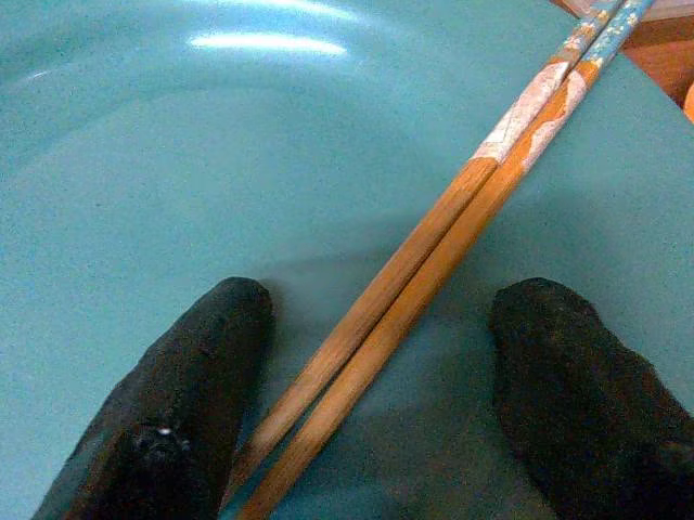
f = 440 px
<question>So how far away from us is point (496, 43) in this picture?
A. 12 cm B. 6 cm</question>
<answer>A.</answer>
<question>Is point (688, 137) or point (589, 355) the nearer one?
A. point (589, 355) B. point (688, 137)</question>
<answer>A.</answer>
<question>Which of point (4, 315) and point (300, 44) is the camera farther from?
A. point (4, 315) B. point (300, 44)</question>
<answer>B.</answer>
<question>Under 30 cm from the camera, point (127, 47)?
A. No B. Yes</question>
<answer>B.</answer>
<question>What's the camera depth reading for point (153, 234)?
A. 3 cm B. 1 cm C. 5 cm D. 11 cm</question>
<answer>D.</answer>
